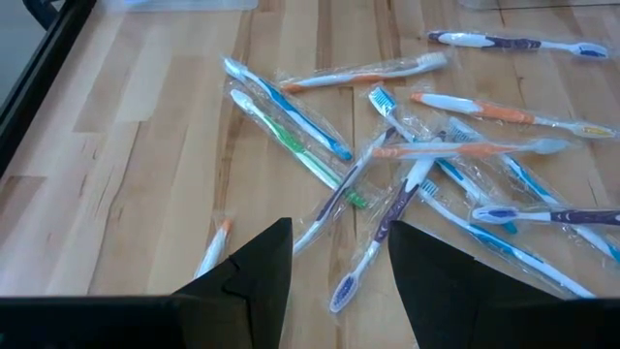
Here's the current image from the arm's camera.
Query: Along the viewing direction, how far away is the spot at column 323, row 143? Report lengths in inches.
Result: Looking through the camera, the spot at column 323, row 143 is about 12.1in away.
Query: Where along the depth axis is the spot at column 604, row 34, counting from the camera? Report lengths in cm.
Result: The distance between the lens and the spot at column 604, row 34 is 35.6cm.
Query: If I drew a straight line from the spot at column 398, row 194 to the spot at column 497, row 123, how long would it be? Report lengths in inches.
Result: Going straight from the spot at column 398, row 194 to the spot at column 497, row 123 covers 5.3in.
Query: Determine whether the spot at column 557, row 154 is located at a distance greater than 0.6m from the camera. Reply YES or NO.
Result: NO
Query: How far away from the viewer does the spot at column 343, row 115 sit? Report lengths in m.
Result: The range from the camera to the spot at column 343, row 115 is 0.325m.
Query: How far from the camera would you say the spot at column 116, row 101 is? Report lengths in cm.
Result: The spot at column 116, row 101 is at a depth of 35.4cm.
